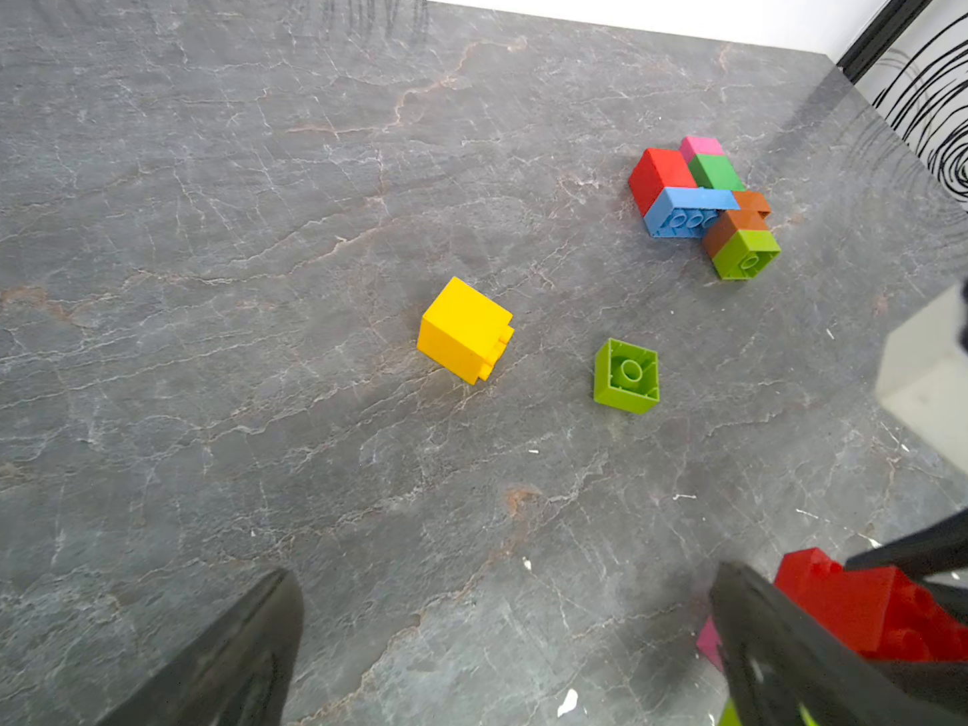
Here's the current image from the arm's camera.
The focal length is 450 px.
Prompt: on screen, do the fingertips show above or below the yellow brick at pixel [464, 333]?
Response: Below

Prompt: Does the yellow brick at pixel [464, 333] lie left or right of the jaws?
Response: left

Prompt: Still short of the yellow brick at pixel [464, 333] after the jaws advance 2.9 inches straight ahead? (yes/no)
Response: Yes

